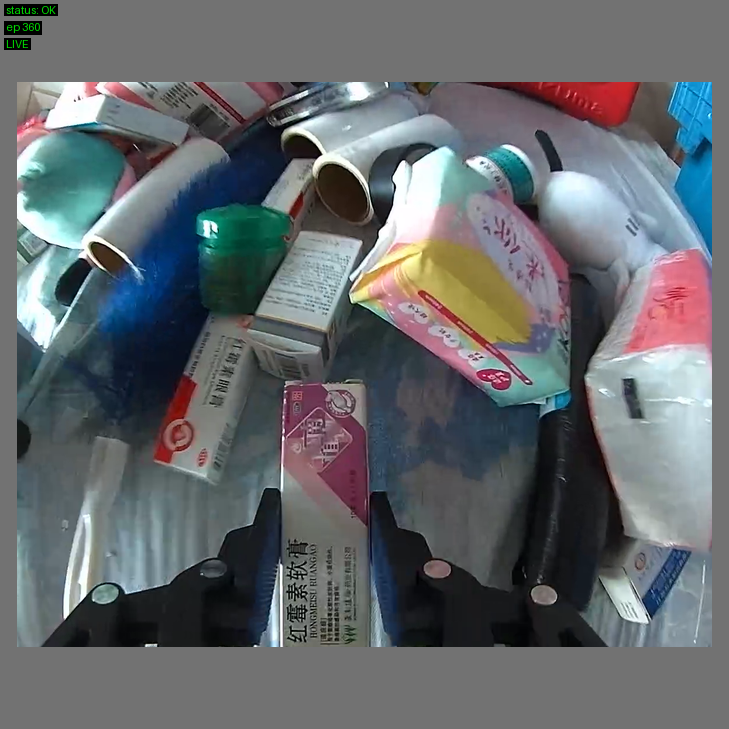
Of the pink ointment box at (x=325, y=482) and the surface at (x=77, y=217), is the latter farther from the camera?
Yes.
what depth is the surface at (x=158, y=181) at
Roughly 16.2 cm from the viewpoint.
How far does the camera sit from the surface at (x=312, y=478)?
Somewhere near 11.0 cm.
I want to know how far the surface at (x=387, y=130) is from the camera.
The camera is 18.7 cm from the surface at (x=387, y=130).
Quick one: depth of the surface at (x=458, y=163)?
I'd estimate 12.3 cm.
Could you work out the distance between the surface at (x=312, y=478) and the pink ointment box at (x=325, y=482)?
About 0.4 cm apart.
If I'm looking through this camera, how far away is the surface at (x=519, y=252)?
About 11.9 cm from the camera.
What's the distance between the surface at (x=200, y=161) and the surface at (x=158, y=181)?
approx 3.0 cm
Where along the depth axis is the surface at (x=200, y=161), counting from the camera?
Approximately 17.7 cm.
